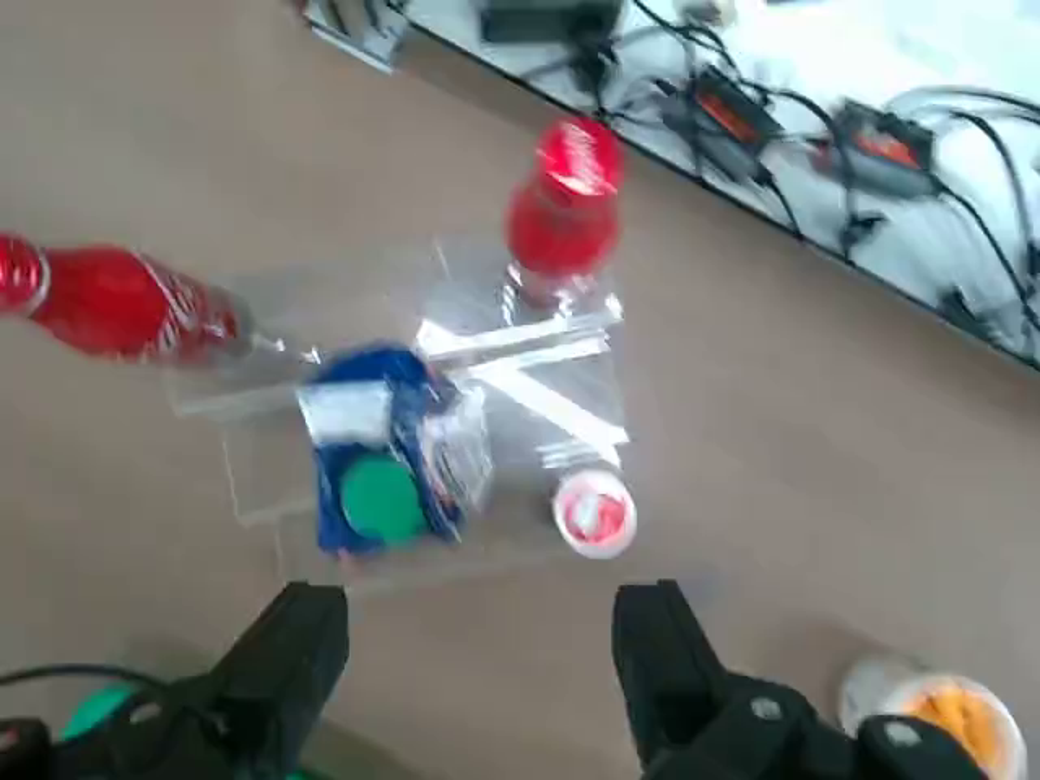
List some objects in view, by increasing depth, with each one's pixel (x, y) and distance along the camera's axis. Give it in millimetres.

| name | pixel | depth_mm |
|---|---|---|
| red and white cap | [577, 156] | 218 |
| red and white cap | [25, 272] | 225 |
| red bottle | [563, 223] | 244 |
| red bottle | [109, 301] | 256 |
| blue plastic packet | [377, 402] | 264 |
| green round lid | [381, 499] | 264 |
| red and white cap | [595, 512] | 435 |
| white container | [878, 683] | 520 |
| clear plastic bag | [543, 381] | 544 |

